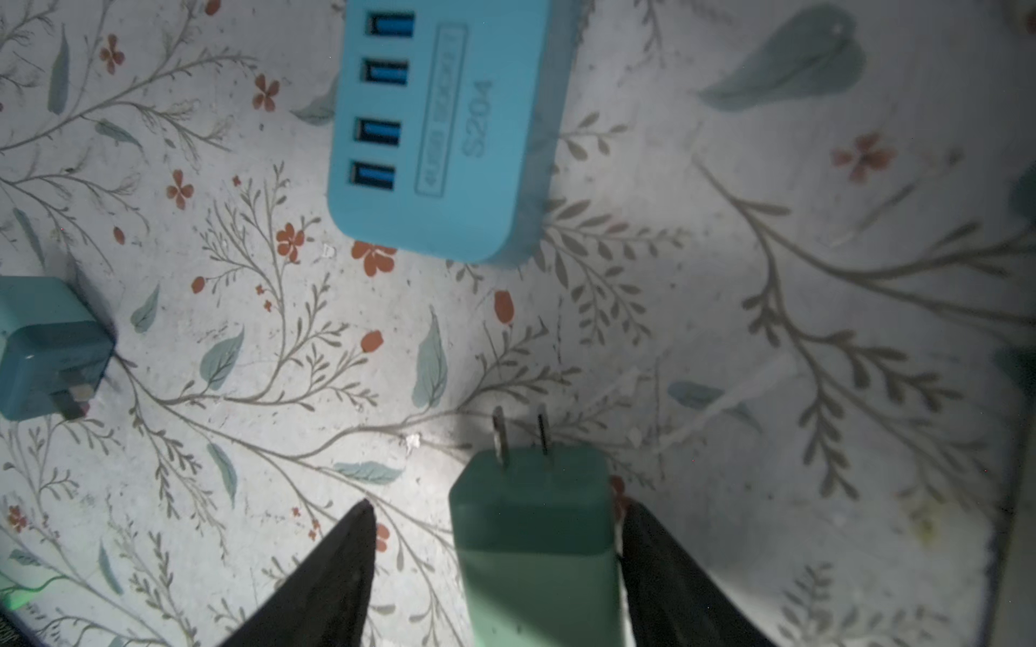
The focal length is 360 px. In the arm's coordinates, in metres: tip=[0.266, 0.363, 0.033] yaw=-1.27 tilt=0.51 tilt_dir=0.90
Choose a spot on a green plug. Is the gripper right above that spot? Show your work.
Green plug: pixel (532, 538)
Going straight down, the gripper lands at: (495, 522)
Offset right in the image ≈ 0.011 m
Offset up in the image ≈ 0.002 m
Image right, in the arm's axes = (cos(yaw), sin(yaw)) = (cos(-1.27), sin(-1.27)) = (0.296, -0.955)
Image up, in the arm's axes = (-sin(yaw), cos(yaw)) = (0.955, 0.296)
Move = offset right × image right + offset up × image up = 0.011 × (0.296, -0.955) + 0.002 × (0.955, 0.296) = (0.005, -0.010) m
New position = tip + move = (0.266, 0.363) + (0.005, -0.010) = (0.271, 0.353) m
Distance to move = √(0.005² + (-0.010)²) = 0.011 m
Lined up (within 0.02 m)? 0.011 < 0.02, so yes
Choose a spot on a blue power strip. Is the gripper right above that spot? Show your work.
Blue power strip: pixel (449, 129)
Going straight down, the gripper lands at: (495, 522)
Offset right in the image ≈ -0.007 m
Offset up in the image ≈ 0.090 m
Image right, in the arm's axes = (cos(yaw), sin(yaw)) = (cos(-1.27), sin(-1.27)) = (0.296, -0.955)
Image up, in the arm's axes = (-sin(yaw), cos(yaw)) = (0.955, 0.296)
Move = offset right × image right + offset up × image up = -0.007 × (0.296, -0.955) + 0.090 × (0.955, 0.296) = (0.084, 0.033) m
New position = tip + move = (0.266, 0.363) + (0.084, 0.033) = (0.350, 0.396) m
Distance to move = √(0.084² + 0.033²) = 0.090 m
Lined up (within 0.02 m)? 0.090 ≥ 0.02, so no
